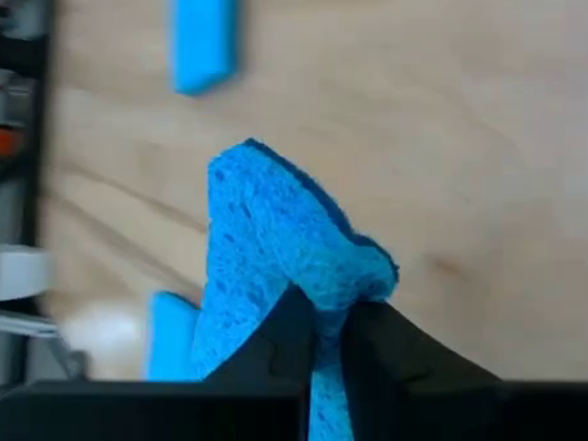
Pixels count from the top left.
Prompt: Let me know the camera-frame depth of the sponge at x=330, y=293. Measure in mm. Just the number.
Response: 89

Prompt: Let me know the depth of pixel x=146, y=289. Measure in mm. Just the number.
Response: 368

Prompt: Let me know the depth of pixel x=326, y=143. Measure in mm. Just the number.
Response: 221

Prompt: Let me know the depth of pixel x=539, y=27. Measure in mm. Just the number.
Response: 151

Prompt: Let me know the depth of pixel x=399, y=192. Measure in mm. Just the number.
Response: 191

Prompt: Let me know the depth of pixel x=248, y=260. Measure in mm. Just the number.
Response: 108

